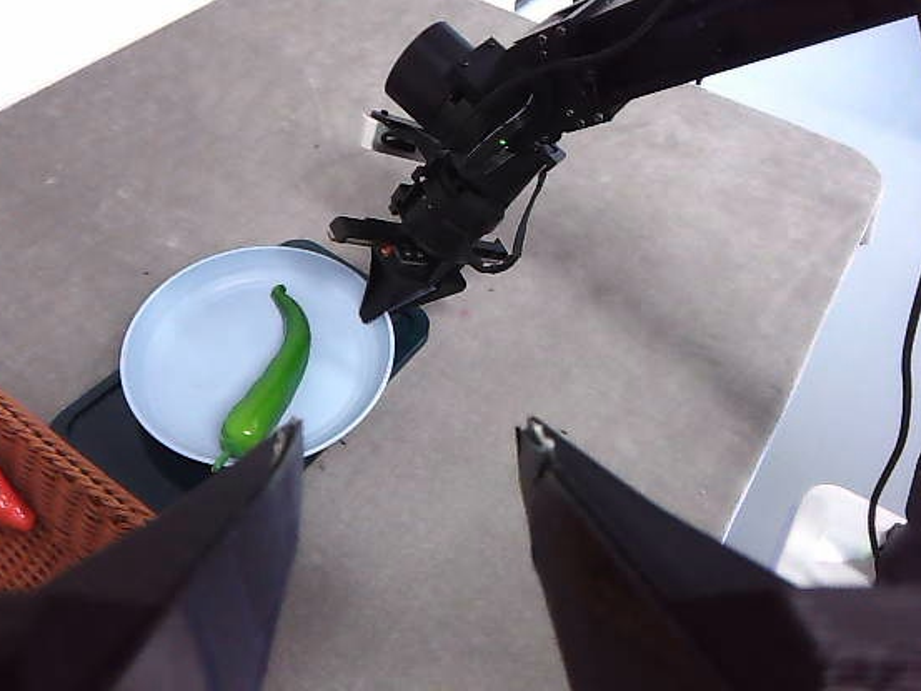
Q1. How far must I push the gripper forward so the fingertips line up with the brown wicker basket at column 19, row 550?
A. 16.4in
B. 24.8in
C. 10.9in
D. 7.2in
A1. C

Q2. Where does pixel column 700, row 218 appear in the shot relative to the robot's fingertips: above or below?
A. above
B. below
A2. A

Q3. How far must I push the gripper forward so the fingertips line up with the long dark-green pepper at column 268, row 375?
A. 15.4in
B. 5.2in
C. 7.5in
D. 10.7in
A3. A

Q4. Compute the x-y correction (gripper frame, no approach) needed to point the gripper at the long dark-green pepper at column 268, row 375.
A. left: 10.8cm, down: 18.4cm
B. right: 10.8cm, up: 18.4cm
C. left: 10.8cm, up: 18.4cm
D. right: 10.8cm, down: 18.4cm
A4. A

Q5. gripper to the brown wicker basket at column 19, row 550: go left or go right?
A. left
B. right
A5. A

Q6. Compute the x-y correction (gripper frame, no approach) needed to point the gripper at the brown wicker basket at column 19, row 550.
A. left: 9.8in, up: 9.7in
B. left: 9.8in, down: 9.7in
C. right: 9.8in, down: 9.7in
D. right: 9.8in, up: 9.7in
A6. B

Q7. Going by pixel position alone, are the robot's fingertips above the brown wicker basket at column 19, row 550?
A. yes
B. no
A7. A

